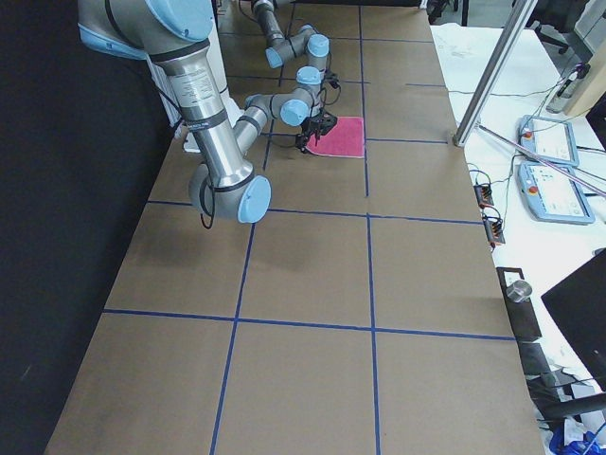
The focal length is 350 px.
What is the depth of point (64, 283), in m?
0.995
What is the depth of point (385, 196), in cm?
128.7
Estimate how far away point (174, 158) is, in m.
1.391
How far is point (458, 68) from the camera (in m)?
1.940
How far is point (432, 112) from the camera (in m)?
1.568
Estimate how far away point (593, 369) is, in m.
0.894
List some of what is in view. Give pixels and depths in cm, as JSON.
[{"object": "black office chair", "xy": [562, 15], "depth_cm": 297.1}, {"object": "metal cylinder weight", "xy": [518, 291], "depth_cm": 107.6}, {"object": "black laptop", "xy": [578, 304], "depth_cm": 88.0}, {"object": "aluminium frame post", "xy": [516, 34], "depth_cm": 104.9}, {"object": "black flat plate", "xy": [523, 316], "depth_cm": 106.6}, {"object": "small orange connector box", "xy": [483, 191], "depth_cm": 138.0}]
